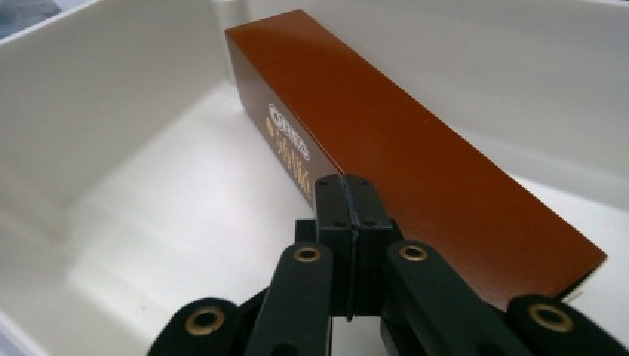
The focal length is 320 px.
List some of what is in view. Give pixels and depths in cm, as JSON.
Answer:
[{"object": "long brown box", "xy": [386, 141], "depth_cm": 11.4}, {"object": "white tray", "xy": [91, 89], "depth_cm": 16.2}]

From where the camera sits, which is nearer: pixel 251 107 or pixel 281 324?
pixel 281 324

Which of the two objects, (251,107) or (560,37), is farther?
(251,107)

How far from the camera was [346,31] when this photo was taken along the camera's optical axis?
0.194 meters

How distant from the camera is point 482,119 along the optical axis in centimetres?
18.7

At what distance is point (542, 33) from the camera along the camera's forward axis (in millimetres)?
147

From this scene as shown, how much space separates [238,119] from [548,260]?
18.6 cm

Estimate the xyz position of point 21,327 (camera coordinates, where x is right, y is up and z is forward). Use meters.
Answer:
(-0.104, -0.053, 0.114)

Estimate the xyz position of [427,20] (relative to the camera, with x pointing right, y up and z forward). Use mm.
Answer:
(60, 83, 168)

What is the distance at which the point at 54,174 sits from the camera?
159mm

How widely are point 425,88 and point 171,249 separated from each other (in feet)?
0.549

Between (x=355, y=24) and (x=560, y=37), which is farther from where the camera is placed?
(x=355, y=24)

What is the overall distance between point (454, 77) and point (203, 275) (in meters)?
0.168

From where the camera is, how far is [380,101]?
136 millimetres

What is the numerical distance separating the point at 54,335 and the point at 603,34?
0.823 ft

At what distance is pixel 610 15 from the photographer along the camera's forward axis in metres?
0.131

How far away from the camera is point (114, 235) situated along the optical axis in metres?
0.163

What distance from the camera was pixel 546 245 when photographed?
0.277ft
